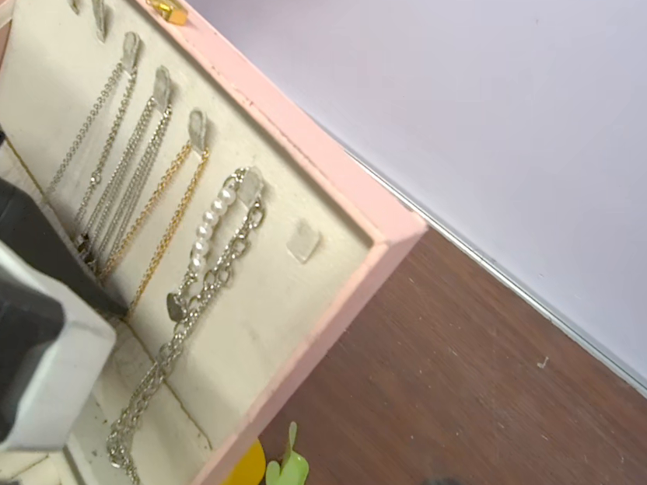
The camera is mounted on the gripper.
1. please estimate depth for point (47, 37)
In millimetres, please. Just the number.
239
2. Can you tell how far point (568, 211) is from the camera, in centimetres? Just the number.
55.0
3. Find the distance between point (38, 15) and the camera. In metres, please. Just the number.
0.240
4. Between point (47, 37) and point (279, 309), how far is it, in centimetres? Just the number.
18.0
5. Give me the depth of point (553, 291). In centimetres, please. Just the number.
58.7
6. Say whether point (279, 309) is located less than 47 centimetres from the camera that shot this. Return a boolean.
True
